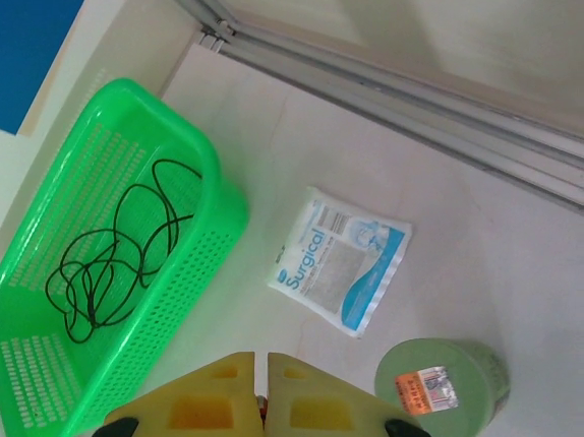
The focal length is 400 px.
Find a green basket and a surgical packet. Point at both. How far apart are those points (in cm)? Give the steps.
Green basket: pixel (58, 384), depth ≈ 48.0 cm
Surgical packet: pixel (341, 256), depth ≈ 33.3 cm
Offset across the image ≈ 35.2 cm
Depth offset = 48.0 − 33.3 = 14.7 cm
Straight-line distance = √(offset across the image² + depth offset²) = √(35.2² + 14.7²) = 38.1 cm
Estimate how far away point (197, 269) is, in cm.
38.1
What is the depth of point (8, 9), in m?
0.43
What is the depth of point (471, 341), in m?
0.27
